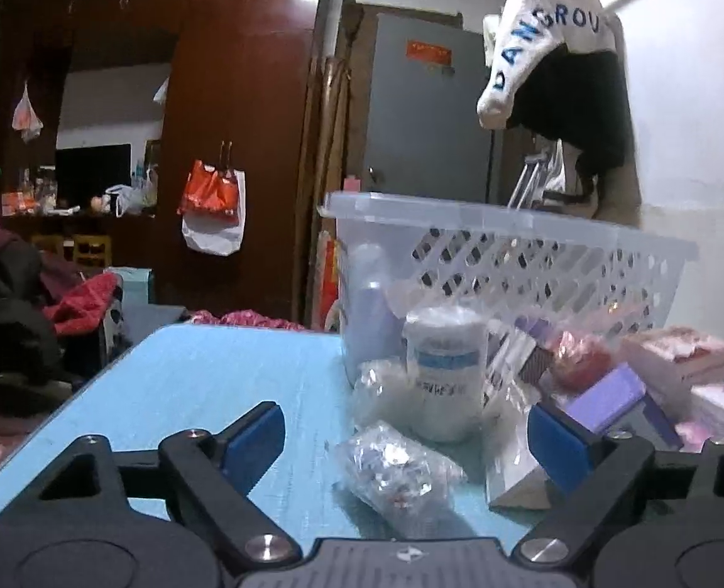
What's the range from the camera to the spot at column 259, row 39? Roughly 215.1 centimetres from the viewpoint.
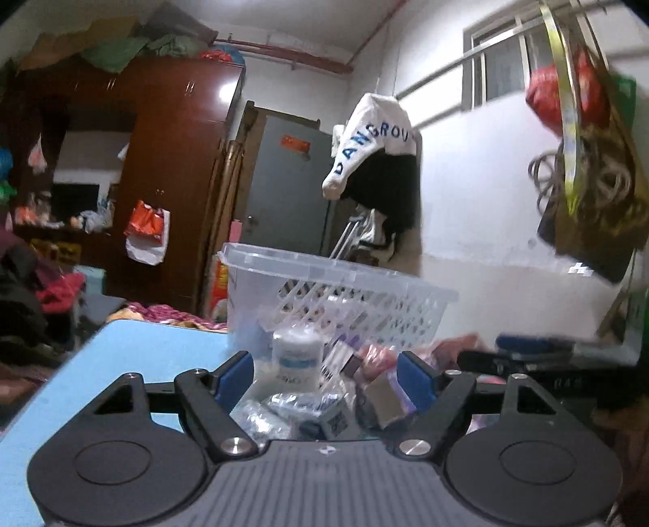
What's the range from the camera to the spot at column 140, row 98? Roughly 177.1 centimetres from the viewpoint.
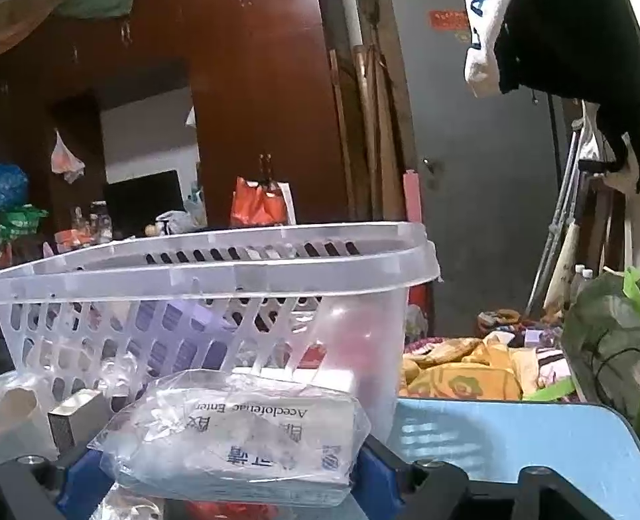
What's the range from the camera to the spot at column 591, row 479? Roughly 23.4 centimetres from the viewpoint.
